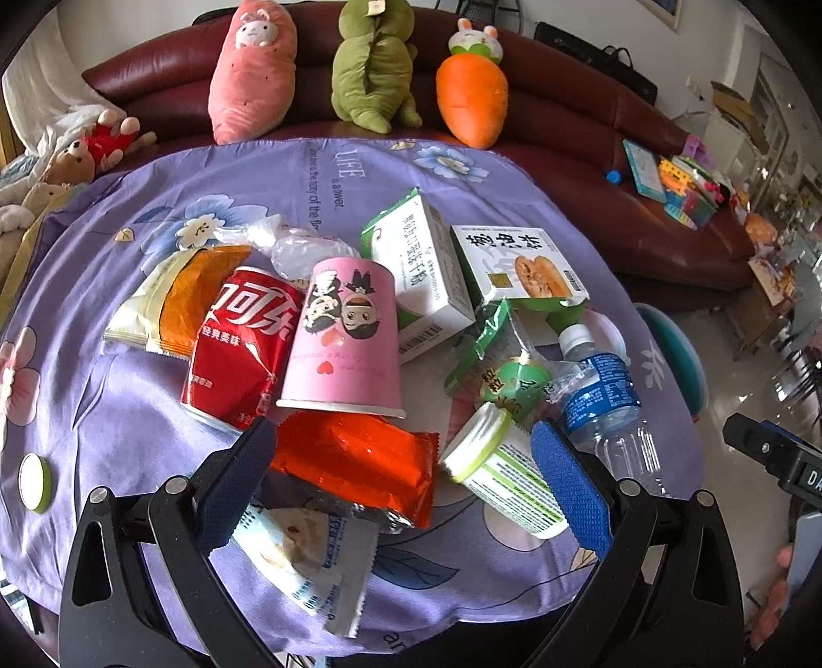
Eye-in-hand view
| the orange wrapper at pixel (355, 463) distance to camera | 16.1 cm |
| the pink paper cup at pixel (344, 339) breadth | 5.7 cm |
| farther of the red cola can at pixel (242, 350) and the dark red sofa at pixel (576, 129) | The dark red sofa |
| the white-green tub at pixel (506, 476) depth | 15.6 cm |
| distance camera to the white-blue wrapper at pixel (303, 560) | 11.6 cm |
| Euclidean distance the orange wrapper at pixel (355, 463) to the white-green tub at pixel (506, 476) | 8.4 cm |
